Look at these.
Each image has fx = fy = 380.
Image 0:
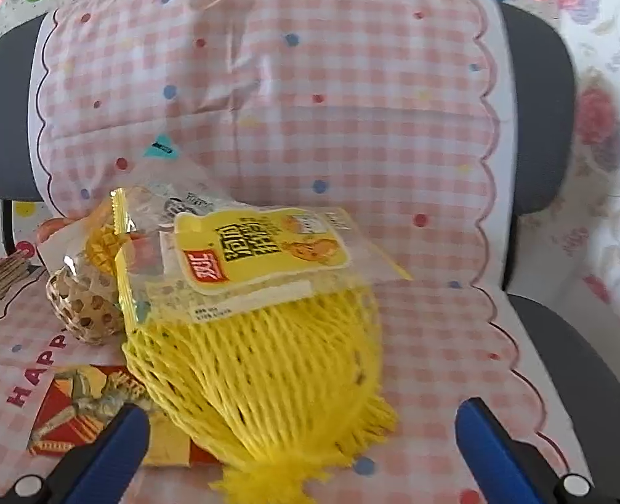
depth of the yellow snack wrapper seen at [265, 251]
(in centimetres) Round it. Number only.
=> 26
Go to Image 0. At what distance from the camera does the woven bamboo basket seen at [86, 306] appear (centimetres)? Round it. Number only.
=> 24
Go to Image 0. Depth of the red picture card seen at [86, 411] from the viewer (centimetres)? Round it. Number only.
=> 21
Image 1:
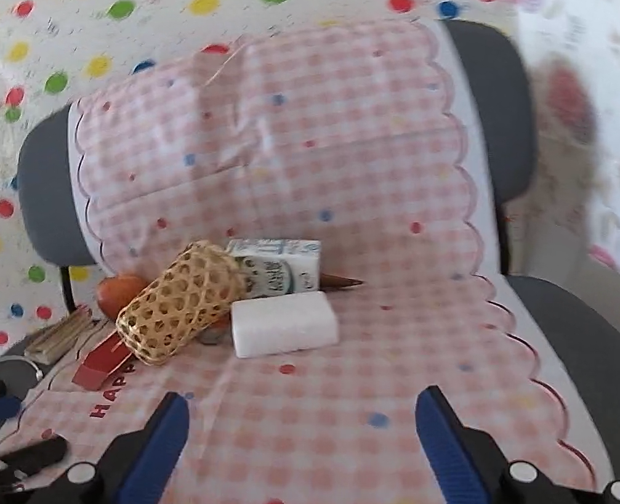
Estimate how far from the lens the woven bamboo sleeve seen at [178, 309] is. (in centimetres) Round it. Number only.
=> 36
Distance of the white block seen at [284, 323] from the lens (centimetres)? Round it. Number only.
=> 36
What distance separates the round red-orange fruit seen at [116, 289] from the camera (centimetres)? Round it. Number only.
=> 50
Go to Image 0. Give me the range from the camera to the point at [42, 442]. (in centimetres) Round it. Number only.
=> 18
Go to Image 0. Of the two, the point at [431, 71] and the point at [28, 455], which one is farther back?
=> point at [431, 71]
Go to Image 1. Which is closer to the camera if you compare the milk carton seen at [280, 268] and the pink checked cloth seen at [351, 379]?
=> pink checked cloth
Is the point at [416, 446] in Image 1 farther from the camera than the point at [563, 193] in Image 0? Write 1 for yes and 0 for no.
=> 0
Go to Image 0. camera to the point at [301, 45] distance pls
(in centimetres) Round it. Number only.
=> 35
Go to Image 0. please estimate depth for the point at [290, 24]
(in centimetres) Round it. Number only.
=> 35
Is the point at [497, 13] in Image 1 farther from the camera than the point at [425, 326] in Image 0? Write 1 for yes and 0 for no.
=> 1
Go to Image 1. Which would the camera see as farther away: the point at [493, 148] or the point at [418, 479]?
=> point at [493, 148]
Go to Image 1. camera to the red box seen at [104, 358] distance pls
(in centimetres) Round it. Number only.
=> 39
